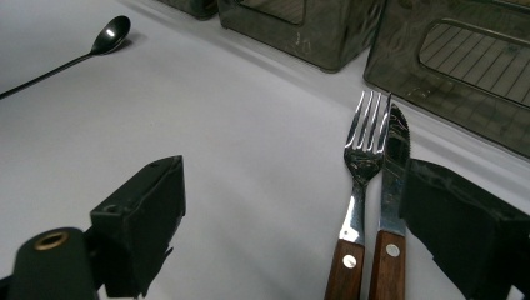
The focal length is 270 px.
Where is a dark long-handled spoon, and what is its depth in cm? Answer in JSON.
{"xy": [111, 38], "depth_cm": 26.9}
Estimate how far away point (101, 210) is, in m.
0.061
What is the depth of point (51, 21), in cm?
33.0
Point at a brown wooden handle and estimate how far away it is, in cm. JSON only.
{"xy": [346, 283], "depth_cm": 11.9}
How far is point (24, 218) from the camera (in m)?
0.157
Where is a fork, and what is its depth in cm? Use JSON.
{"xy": [363, 151], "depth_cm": 17.3}
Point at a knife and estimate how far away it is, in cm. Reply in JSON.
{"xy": [386, 284], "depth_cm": 11.7}
